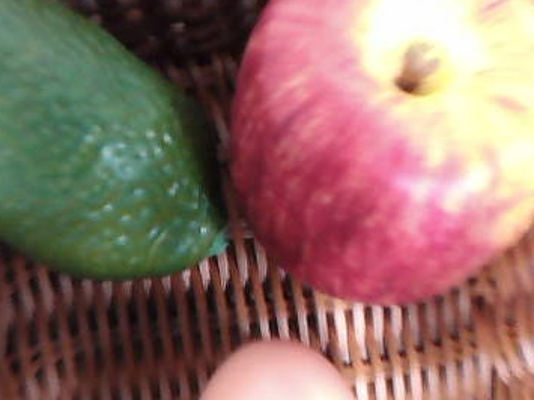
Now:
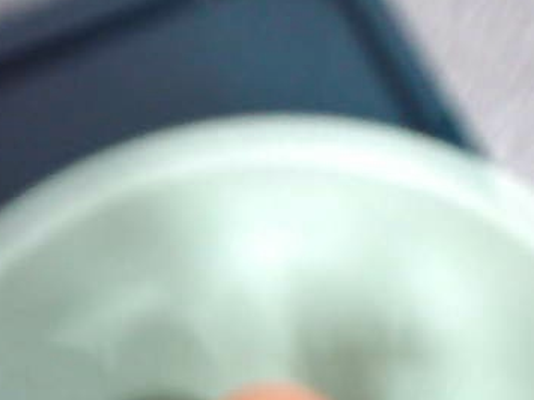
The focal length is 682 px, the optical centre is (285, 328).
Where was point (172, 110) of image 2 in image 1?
out of view
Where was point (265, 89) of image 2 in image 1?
out of view
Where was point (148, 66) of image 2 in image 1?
out of view
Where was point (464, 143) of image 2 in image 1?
out of view
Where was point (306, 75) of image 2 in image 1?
out of view
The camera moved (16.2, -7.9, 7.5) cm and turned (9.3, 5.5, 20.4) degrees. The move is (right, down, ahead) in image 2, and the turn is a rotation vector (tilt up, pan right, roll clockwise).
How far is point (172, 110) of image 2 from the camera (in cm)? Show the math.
Match in image 1: out of view, so can't triangulate
Depth ≈ 18.1 cm
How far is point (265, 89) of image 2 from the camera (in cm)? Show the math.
Match in image 1: out of view, so can't triangulate
Depth ≈ 18.7 cm
